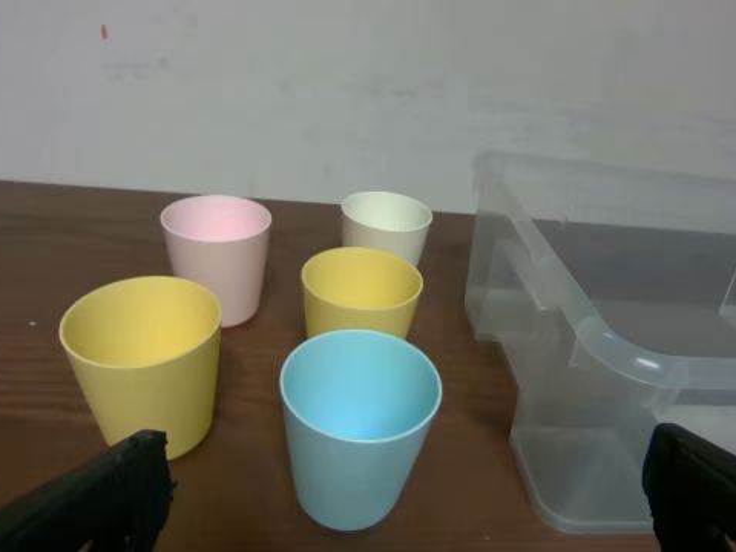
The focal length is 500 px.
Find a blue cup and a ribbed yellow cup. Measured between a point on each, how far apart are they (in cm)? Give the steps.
Blue cup: pixel (361, 382), depth: about 27.6 cm
Ribbed yellow cup: pixel (140, 328), depth: about 29.1 cm
Offset across the image: about 13.4 cm
Depth offset = 29.1 - 27.6 = 1.5 cm
Straight-line distance = sqrt(offset across the image^2 + depth offset^2) = sqrt(13.4^2 + 1.5^2) = 13.5 cm
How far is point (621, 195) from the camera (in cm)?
43.3
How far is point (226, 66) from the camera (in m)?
0.516
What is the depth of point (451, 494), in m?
0.285
